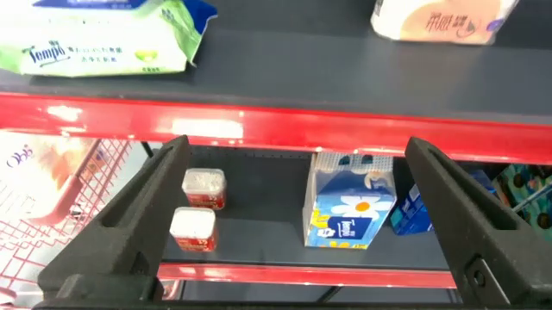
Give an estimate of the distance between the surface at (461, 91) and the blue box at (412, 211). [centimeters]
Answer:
Just about 34.4 centimeters.
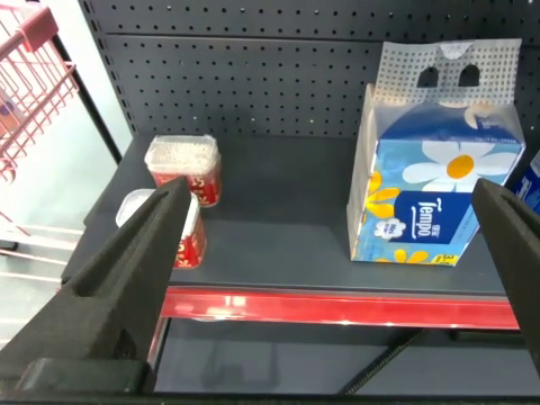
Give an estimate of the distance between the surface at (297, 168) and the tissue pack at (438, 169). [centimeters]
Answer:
Just about 27.6 centimeters.
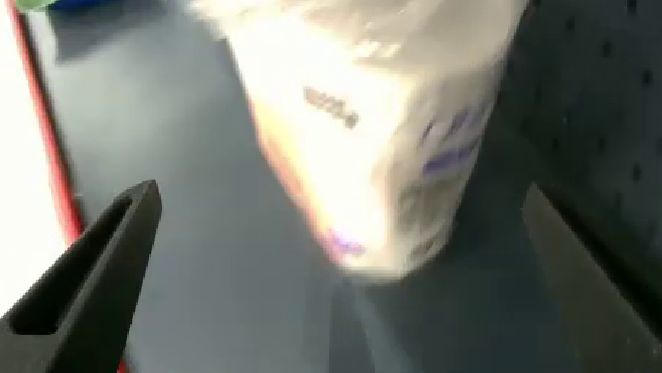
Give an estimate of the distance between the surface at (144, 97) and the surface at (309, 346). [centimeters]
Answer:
Just about 24.0 centimeters.
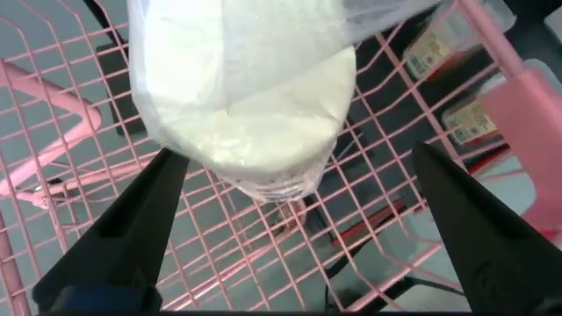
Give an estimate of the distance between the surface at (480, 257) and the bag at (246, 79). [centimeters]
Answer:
Just about 8.9 centimeters.
